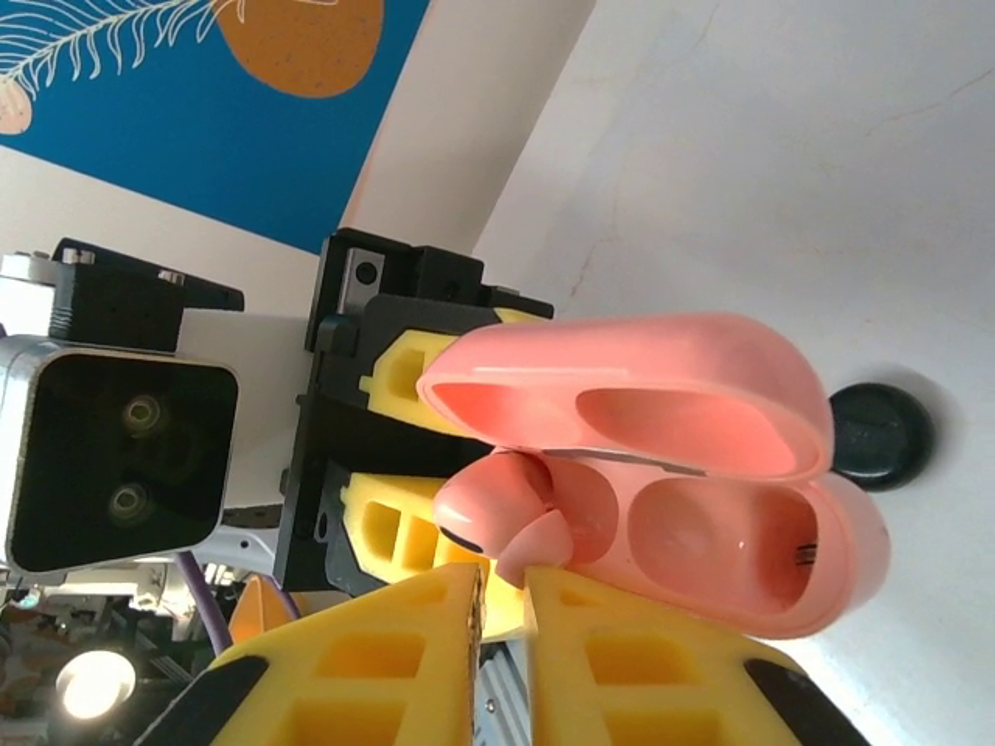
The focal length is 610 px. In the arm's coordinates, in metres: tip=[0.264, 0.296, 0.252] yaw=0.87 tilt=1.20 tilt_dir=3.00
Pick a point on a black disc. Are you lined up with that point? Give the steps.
Black disc: at (879, 435)
Going straight down, the gripper lands at: (503, 592)
Gap right in the picture ≈ -0.023 m (as if seen from straight overhead; perspective puts the point's pixel right of the landing spot)
Gap up in the picture ≈ 0.079 m
Picture right, in the arm's axes = (cos(yaw), sin(yaw)) = (cos(0.87), sin(0.87)) = (0.645, 0.764)
Picture up, in the arm's axes = (-sin(yaw), cos(yaw)) = (-0.764, 0.645)
Move = gap right * picture right + gap up * picture up = -0.023 * (0.645, 0.764) + 0.079 * (-0.764, 0.645) = (-0.075, 0.033) m
Target = tip + move = (0.264, 0.296) + (-0.075, 0.033) = (0.189, 0.329) m
Distance to move = sqrt((-0.075)^2 + 0.033^2) = 0.082 m
Lined up (within 0.02 m)? 0.082 >= 0.02, so no
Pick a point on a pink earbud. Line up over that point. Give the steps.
Pink earbud: at (495, 501)
Going straight down, the gripper lands at: (503, 592)
Gap right in the picture ≈ 0.005 m
Gap up in the picture ≈ 0.012 m
Picture right, in the arm's axes = (cos(yaw), sin(yaw)) = (cos(0.87), sin(0.87)) = (0.645, 0.764)
Picture up, in the arm's axes = (-sin(yaw), cos(yaw)) = (-0.764, 0.645)
Move = gap right * picture right + gap up * picture up = 0.005 * (0.645, 0.764) + 0.012 * (-0.764, 0.645) = (-0.006, 0.012) m
Target = tip + move = (0.264, 0.296) + (-0.006, 0.012) = (0.258, 0.308) m
Distance to move = sqrt((-0.006)^2 + 0.012^2) = 0.013 m
Already lined up (within 0.02 m)? 0.013 < 0.02, so yes
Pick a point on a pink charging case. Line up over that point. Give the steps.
Pink charging case: at (733, 552)
Going straight down, the gripper lands at: (503, 592)
Gap right in the picture ≈ 0.031 m
Gap up in the picture ≈ 0.004 m
Picture right, in the arm's axes = (cos(yaw), sin(yaw)) = (cos(0.87), sin(0.87)) = (0.645, 0.764)
Picture up, in the arm's axes = (-sin(yaw), cos(yaw)) = (-0.764, 0.645)
Move = gap right * picture right + gap up * picture up = 0.031 * (0.645, 0.764) + 0.004 * (-0.764, 0.645) = (0.017, 0.026) m
Target = tip + move = (0.264, 0.296) + (0.017, 0.026) = (0.281, 0.322) m
Distance to move = sqrt(0.017^2 + 0.026^2) = 0.031 m
Already lined up (within 0.02 m)? 0.031 >= 0.02, so no
